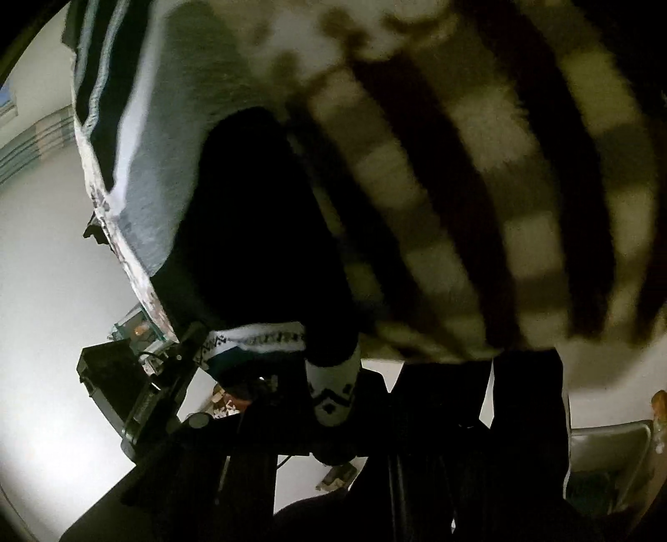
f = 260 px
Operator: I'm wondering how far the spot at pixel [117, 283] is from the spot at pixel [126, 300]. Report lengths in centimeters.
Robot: Approximately 14.5cm.
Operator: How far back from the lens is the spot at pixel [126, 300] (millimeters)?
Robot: Approximately 1266mm.
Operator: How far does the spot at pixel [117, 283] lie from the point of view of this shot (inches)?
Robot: Approximately 49.4in.
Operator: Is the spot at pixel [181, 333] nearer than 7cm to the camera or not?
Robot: No.
